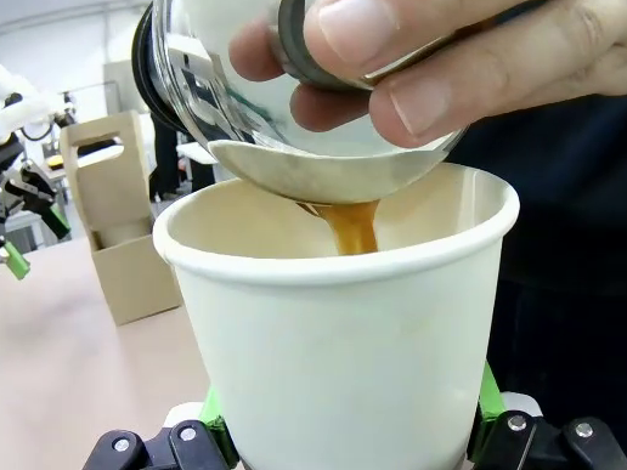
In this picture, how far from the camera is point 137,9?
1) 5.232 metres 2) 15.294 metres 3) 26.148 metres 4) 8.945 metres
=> 1
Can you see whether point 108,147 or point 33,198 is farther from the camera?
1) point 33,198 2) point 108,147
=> 2
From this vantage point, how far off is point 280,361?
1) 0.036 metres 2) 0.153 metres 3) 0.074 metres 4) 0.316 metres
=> 3
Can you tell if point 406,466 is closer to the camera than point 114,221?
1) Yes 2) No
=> 1
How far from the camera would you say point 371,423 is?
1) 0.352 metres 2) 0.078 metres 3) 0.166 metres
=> 2
